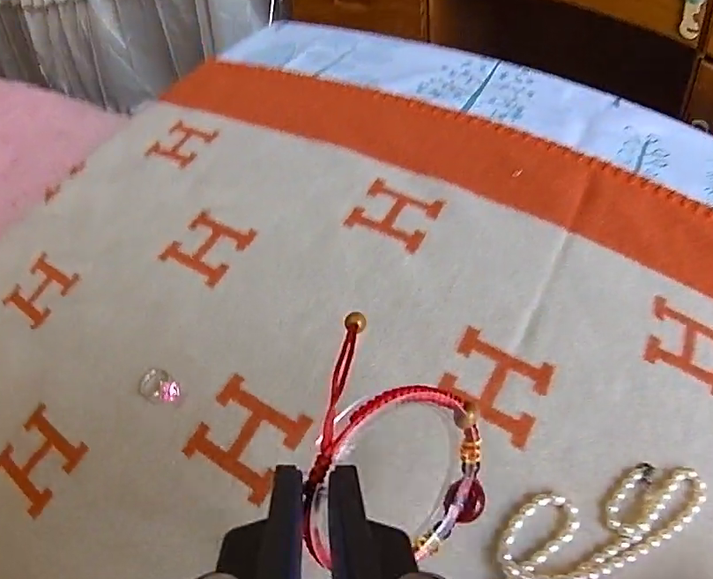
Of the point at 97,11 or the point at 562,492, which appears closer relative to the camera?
the point at 562,492

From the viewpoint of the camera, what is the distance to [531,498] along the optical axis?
0.198 metres

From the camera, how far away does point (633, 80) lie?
831 mm

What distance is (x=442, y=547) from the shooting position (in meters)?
0.190

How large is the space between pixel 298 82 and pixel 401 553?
0.392 m

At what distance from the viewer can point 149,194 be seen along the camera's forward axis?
0.338 m

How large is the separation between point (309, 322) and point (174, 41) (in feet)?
4.082

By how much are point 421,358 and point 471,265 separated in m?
0.062

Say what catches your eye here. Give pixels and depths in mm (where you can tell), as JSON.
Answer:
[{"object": "blanket", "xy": [576, 280], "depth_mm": 265}, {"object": "red cord bracelet", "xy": [382, 448]}]

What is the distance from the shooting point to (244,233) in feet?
0.999

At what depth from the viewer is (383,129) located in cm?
36.0

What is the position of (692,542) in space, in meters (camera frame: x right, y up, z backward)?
(0.144, -0.100, -0.176)

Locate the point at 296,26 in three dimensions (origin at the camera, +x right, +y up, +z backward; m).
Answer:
(-0.055, 0.264, -0.493)

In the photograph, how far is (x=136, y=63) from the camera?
53.39 inches

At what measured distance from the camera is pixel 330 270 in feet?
0.922

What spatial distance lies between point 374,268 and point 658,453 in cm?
16.7

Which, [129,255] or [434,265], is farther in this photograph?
[129,255]
